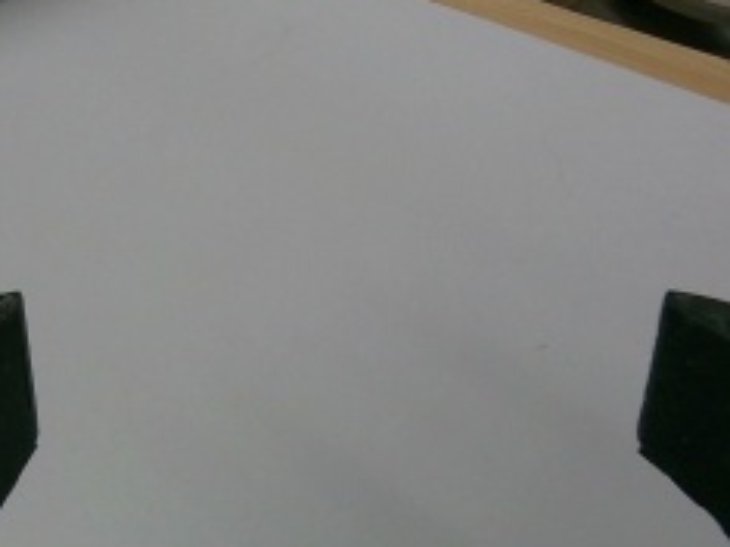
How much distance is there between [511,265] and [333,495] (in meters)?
0.129

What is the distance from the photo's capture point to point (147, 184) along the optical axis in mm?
308

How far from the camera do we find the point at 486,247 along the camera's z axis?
0.299 metres

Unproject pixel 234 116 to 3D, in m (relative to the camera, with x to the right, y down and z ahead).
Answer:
(-0.070, -0.083, 0.352)

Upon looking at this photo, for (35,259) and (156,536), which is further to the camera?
(35,259)

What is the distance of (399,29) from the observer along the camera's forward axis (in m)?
0.431

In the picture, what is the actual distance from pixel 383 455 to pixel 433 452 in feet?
0.054

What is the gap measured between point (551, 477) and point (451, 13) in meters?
0.325

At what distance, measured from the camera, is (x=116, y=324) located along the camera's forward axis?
0.818 feet

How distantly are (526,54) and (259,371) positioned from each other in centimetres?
27.7

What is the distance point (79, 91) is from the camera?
0.359 metres

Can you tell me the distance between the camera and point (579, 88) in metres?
0.394

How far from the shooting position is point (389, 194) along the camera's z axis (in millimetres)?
318

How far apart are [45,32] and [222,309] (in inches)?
10.30

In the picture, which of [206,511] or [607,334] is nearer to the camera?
[206,511]

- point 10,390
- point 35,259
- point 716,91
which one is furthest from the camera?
point 716,91

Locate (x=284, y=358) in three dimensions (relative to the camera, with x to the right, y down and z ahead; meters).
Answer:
(-0.030, 0.031, 0.246)

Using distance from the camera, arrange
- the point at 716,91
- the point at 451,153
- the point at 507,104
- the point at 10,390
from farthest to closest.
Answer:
1. the point at 716,91
2. the point at 507,104
3. the point at 451,153
4. the point at 10,390

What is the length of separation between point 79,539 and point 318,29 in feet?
1.097

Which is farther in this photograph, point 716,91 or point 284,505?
point 716,91

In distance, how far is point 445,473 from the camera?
8.75 inches

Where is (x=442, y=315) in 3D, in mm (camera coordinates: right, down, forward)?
(29, 16, 269)

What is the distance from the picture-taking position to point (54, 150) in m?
0.319
